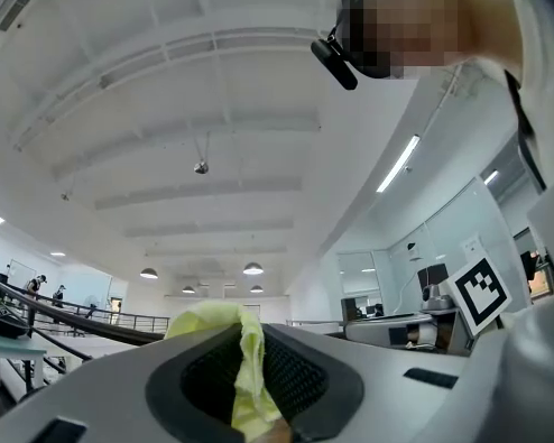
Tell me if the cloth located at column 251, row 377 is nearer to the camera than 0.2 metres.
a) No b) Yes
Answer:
b)
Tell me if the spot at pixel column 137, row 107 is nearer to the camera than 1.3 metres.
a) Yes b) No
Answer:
b)
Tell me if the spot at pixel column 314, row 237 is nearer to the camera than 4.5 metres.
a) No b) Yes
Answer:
b)
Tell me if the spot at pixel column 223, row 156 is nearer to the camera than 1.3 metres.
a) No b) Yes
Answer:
a)
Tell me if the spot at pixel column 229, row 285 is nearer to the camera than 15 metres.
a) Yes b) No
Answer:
a)
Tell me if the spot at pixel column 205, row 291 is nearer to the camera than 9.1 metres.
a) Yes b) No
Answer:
a)
